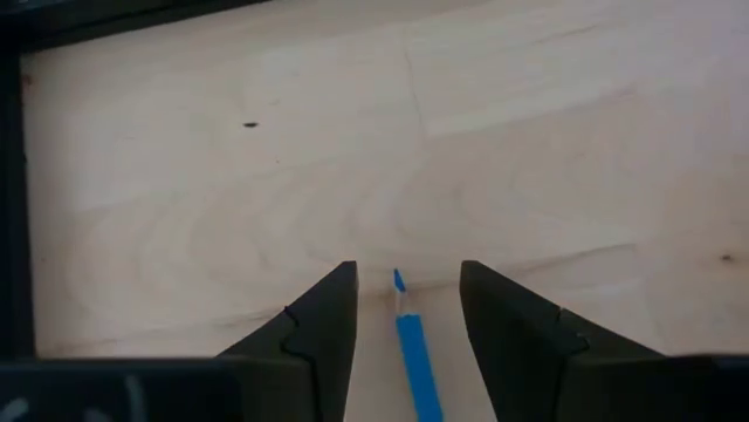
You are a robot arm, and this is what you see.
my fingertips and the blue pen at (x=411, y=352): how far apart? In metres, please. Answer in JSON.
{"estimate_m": 0.026}
